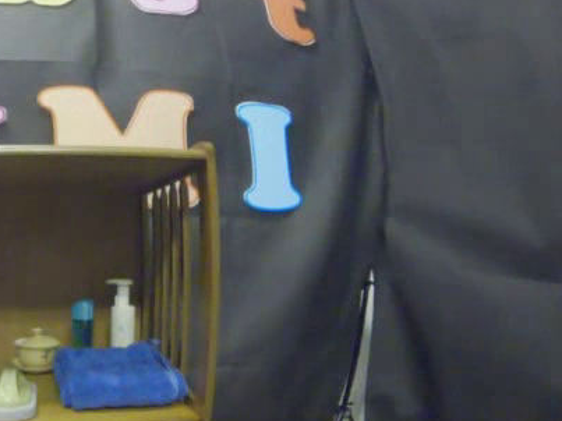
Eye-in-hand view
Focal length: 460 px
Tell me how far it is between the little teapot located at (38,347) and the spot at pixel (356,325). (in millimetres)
887mm
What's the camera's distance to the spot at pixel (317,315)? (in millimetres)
1156mm
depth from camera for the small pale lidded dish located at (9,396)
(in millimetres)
437mm
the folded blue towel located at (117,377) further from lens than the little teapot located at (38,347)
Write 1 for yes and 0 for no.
0
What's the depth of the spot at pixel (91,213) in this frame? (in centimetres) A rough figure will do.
81cm
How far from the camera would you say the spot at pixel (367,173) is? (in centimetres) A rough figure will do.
131cm
